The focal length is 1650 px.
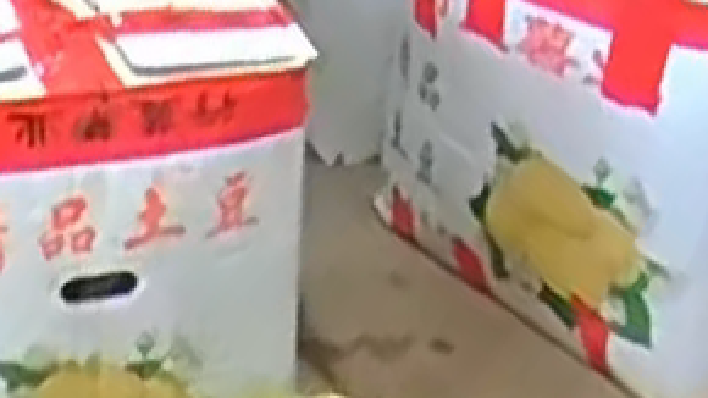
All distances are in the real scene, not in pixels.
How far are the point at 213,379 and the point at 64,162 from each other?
0.195m

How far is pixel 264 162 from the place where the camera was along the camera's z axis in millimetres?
1050

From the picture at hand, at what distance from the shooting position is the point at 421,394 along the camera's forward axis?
1457 mm

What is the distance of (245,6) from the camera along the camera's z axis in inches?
46.98

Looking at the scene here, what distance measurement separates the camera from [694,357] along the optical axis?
4.577 feet

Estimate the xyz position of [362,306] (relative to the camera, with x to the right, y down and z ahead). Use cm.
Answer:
(0.8, 10.0, 153.8)

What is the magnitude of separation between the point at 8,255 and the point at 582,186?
539mm

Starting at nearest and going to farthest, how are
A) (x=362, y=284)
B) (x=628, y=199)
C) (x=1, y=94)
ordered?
(x=1, y=94)
(x=628, y=199)
(x=362, y=284)

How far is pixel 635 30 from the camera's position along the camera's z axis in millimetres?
1267

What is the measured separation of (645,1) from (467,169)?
0.928 feet

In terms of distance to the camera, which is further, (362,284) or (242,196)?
(362,284)

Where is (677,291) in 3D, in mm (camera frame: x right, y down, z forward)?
(262, 76, 1357)

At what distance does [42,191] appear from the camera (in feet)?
3.270

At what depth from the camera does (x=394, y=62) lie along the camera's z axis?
1.581m

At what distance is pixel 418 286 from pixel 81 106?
0.617 metres

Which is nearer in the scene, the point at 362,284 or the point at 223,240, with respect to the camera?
the point at 223,240

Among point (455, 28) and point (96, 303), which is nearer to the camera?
point (96, 303)

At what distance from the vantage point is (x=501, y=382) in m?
1.428

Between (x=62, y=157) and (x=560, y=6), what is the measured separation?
1.557 ft

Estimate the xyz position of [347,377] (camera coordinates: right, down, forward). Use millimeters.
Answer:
(-5, 156, 1445)

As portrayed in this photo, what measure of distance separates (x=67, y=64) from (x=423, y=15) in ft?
1.772

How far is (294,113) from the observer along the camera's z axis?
107.7cm

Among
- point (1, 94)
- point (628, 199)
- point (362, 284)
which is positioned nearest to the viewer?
point (1, 94)
